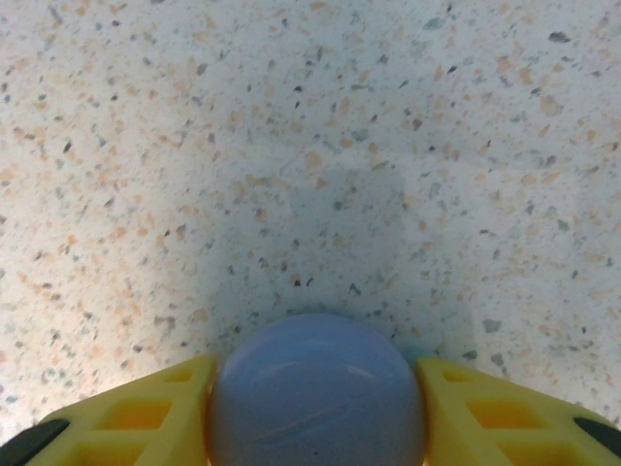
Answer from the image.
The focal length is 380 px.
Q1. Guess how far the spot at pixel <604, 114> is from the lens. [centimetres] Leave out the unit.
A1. 8.8

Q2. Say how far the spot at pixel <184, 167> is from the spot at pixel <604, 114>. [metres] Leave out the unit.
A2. 0.102

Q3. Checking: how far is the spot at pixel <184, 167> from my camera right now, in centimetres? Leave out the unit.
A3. 9.7

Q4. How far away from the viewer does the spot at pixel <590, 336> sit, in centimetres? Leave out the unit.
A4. 9.2

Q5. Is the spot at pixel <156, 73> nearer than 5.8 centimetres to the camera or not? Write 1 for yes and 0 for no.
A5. 0

